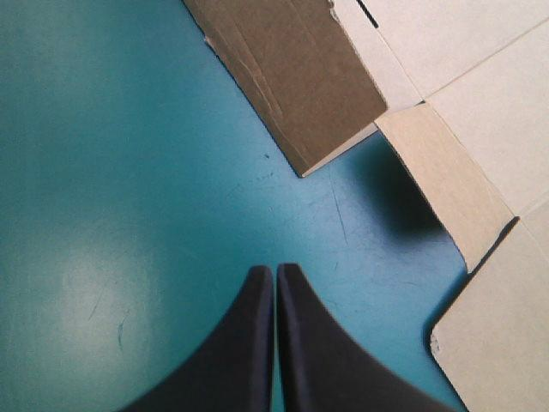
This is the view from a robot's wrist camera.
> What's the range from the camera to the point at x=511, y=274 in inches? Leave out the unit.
11.3
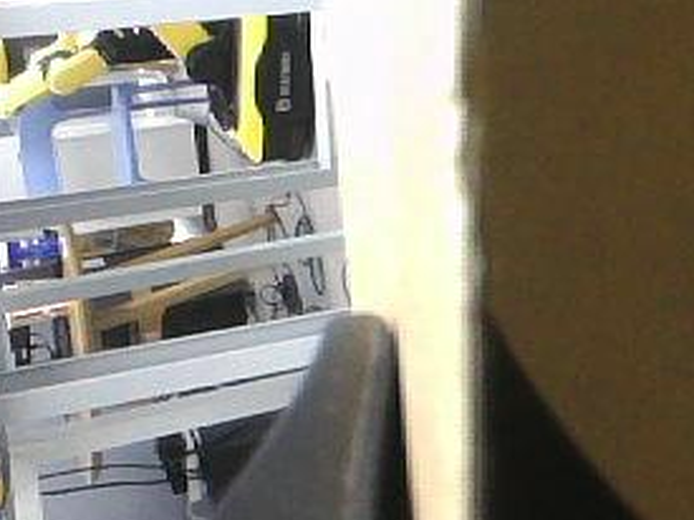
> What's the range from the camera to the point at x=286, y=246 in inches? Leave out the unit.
132.9
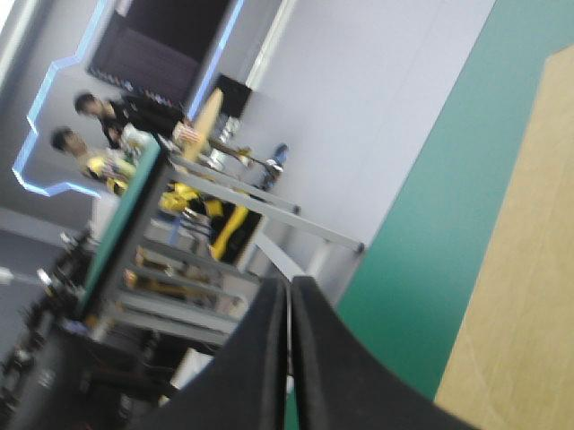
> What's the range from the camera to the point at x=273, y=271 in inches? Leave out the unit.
120.8
